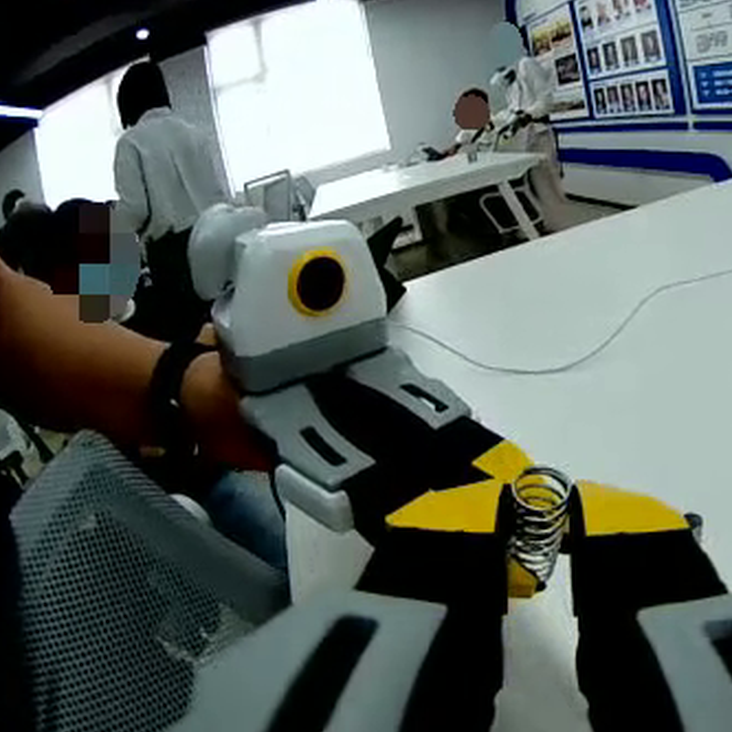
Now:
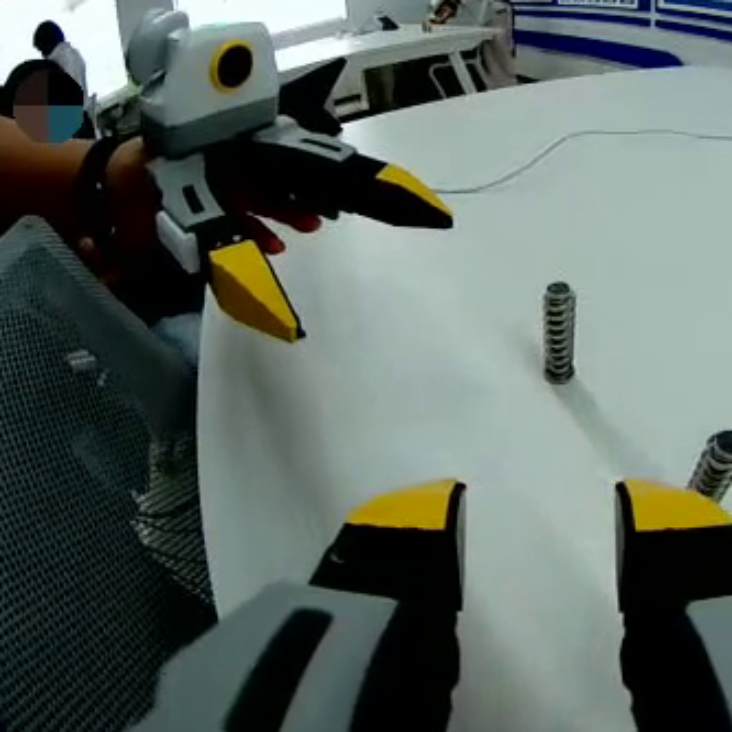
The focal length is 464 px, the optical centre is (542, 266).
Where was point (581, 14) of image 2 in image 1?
[620, 126]
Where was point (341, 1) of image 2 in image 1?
[384, 131]
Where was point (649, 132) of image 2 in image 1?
[726, 273]
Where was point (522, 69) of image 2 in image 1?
[570, 187]
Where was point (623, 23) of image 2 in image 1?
[662, 129]
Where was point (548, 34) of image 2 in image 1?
[591, 149]
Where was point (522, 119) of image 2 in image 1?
[593, 271]
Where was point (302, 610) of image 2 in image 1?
on the gripper
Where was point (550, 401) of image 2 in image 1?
hidden
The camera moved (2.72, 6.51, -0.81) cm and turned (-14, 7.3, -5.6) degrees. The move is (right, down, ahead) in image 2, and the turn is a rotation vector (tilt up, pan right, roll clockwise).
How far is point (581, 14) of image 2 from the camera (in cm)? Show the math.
Match in image 1: (620, 126)
Lens distortion: too large to triangulate
Depth ≈ 327.2 cm
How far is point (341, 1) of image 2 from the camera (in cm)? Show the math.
Match in image 1: (384, 131)
Lens distortion: too large to triangulate
Depth ≈ 361.5 cm
